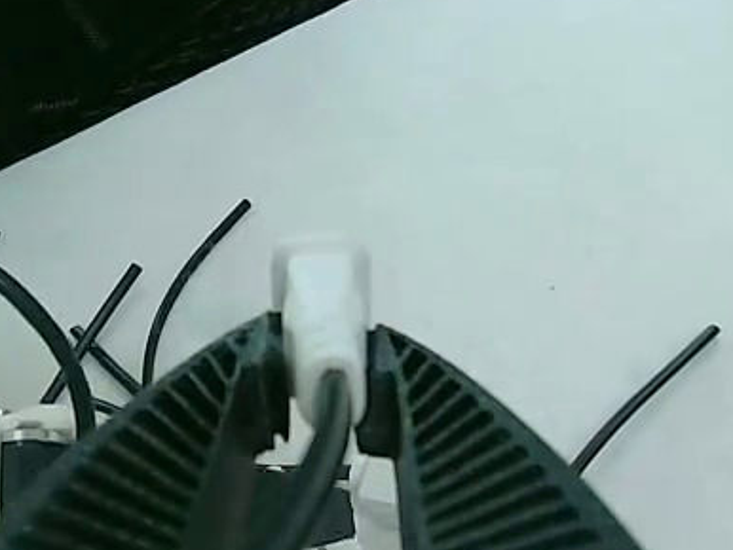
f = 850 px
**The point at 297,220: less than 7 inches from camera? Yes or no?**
no

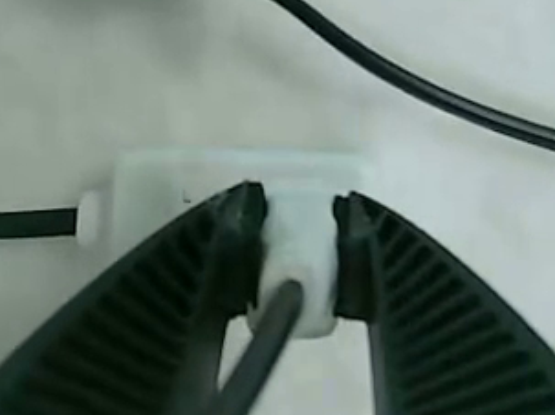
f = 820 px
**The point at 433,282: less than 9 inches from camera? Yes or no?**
yes

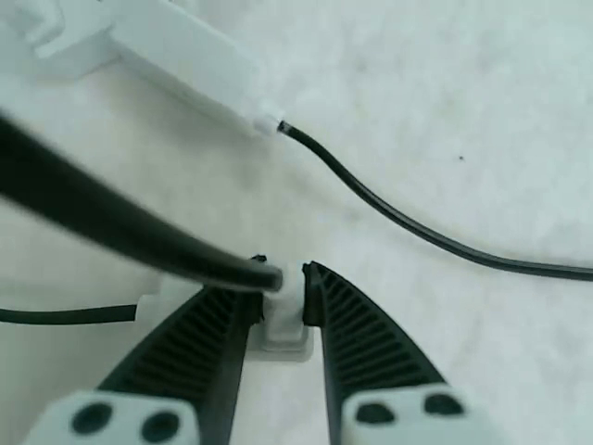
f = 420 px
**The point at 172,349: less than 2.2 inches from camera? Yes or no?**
no

